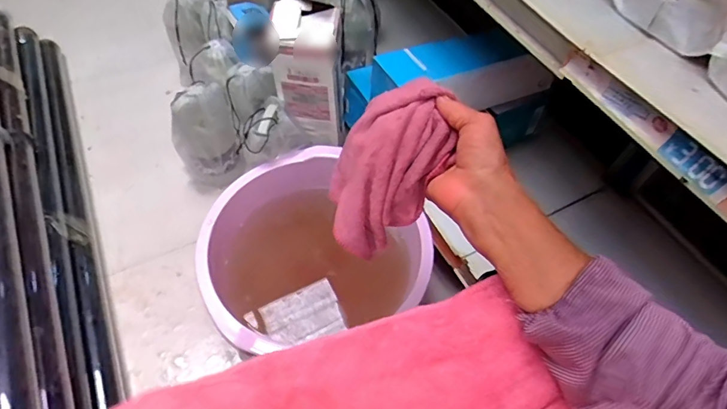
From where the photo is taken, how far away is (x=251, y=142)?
773mm

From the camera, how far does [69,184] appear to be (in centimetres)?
90.0

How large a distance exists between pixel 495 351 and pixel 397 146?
0.194m

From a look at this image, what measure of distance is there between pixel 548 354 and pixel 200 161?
2.488ft

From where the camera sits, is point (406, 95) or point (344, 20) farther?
point (344, 20)

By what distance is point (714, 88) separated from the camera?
462mm

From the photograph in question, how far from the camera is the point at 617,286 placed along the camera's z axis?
321mm

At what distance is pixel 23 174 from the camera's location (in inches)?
31.24

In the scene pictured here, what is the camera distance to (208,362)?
785mm

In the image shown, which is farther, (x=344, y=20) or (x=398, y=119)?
(x=344, y=20)

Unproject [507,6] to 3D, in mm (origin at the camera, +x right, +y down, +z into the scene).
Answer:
(174, -239, 534)

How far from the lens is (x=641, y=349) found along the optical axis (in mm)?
304

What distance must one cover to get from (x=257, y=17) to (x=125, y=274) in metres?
0.582

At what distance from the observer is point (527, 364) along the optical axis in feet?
1.177

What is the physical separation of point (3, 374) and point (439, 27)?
109.2cm

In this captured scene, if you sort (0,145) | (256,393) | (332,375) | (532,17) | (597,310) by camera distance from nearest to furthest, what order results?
(597,310), (256,393), (332,375), (532,17), (0,145)

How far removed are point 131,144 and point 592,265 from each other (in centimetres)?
99.0

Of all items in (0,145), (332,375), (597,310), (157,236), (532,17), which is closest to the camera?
(597,310)

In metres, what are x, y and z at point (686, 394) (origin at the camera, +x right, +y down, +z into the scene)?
(0.214, 0.126, 0.292)

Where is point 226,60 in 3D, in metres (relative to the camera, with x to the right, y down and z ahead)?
(-0.284, -0.296, 0.911)

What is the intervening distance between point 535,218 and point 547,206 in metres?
0.681

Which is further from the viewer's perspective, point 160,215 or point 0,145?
point 160,215

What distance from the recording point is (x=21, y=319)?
0.603 meters
